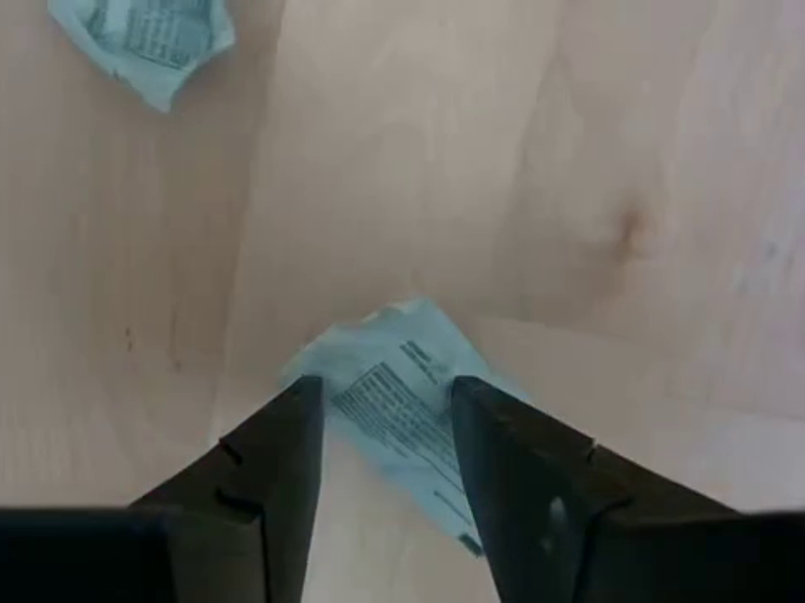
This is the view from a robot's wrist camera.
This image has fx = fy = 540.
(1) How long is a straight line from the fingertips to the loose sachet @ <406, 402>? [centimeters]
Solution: 0.5 cm
